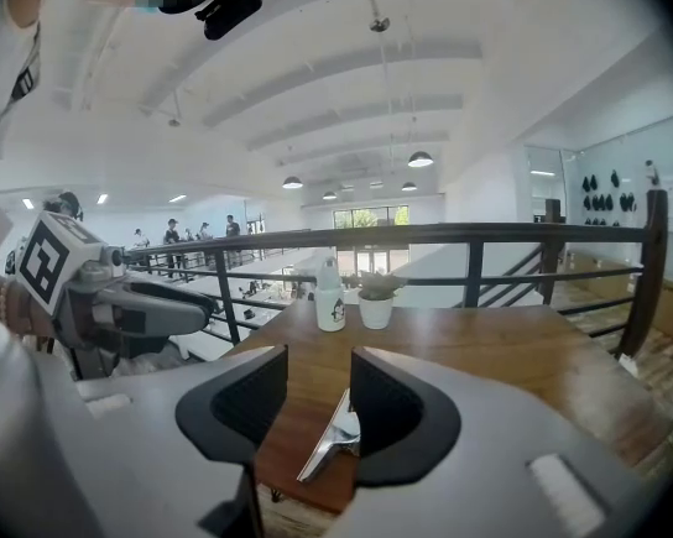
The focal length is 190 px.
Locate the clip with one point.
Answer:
(333, 437)

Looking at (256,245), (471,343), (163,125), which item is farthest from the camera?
(163,125)

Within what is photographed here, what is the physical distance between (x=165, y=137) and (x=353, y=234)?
4621 millimetres

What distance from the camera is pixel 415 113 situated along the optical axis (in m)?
3.104

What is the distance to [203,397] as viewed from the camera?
4.3 centimetres

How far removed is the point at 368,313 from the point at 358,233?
0.376m

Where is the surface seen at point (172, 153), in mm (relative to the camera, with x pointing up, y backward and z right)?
(2415, -2666, -3447)

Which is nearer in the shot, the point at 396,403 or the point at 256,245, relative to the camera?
the point at 396,403

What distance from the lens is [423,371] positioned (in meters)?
0.076

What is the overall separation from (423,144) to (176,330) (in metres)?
5.662

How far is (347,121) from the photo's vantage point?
3.498 meters

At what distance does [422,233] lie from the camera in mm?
707

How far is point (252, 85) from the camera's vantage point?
7.133 feet

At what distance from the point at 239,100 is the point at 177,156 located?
1.822m

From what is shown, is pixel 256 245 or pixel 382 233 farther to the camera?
pixel 256 245

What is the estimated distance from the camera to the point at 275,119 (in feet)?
10.586

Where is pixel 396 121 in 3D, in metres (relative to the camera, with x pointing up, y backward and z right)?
(3.298, -3.468, 1.438)

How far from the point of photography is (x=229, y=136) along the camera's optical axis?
11.341ft
